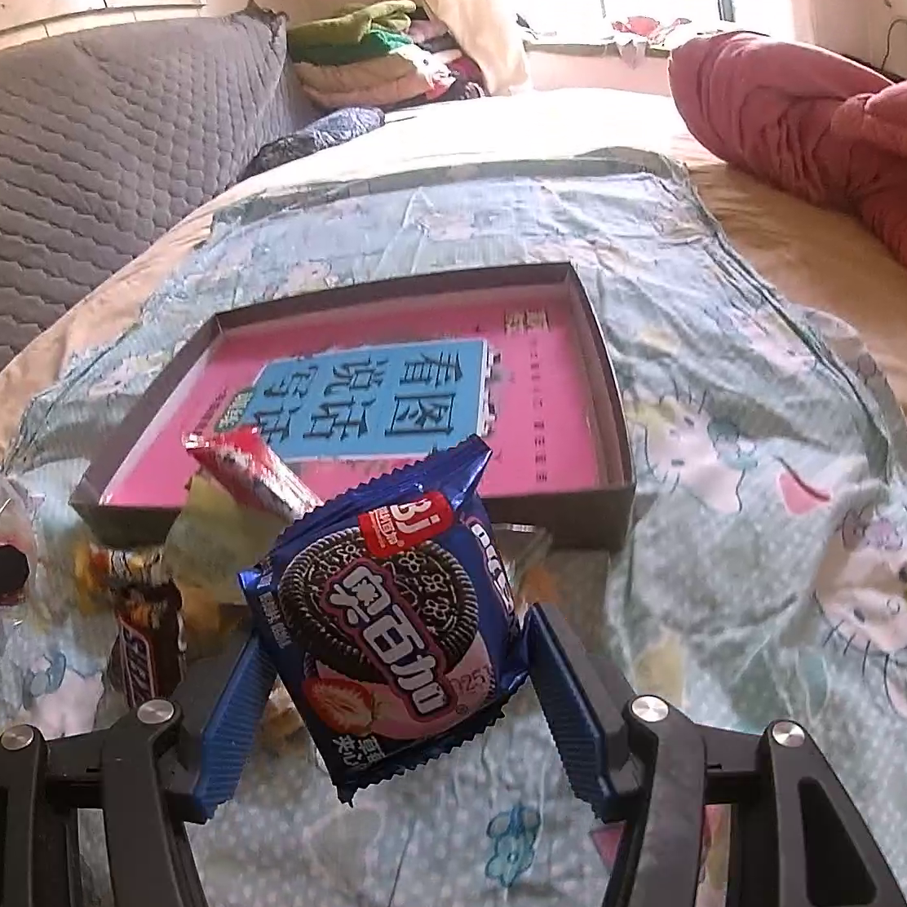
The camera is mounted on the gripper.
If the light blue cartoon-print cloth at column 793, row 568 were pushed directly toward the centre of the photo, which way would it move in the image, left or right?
Left.
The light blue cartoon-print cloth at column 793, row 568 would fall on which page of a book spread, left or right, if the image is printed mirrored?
Left.
